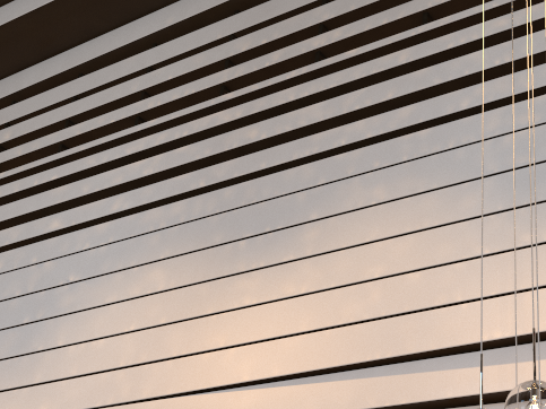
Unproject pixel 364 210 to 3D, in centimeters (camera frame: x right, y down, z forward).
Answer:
(38, 3, 417)

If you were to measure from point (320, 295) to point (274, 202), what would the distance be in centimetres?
61

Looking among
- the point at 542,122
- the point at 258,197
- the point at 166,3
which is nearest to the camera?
the point at 542,122

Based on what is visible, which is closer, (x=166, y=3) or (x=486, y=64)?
(x=486, y=64)

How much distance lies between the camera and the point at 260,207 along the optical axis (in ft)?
14.9

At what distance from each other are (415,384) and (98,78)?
3.23m

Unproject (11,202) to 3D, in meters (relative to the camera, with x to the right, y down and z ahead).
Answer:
(-1.47, 0.00, 5.74)

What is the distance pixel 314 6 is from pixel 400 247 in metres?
1.82

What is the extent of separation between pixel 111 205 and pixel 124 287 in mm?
570

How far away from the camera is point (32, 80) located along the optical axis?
6.43 meters

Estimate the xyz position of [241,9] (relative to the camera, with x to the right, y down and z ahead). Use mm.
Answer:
(-171, -1071, 5635)

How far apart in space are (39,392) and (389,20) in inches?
96.0

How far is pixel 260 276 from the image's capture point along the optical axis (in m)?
4.32

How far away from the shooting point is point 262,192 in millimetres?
4589

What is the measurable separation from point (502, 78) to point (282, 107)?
3.85 ft

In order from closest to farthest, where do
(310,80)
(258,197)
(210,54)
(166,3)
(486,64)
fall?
(486,64) < (258,197) < (310,80) < (210,54) < (166,3)

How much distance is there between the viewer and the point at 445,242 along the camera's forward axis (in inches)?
151

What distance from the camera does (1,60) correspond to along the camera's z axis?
653 cm

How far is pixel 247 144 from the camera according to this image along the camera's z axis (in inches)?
190

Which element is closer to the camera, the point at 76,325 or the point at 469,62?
the point at 469,62

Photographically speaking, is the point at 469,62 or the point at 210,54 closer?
the point at 469,62

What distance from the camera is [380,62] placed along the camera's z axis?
4.59 m

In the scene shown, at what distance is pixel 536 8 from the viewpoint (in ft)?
13.8
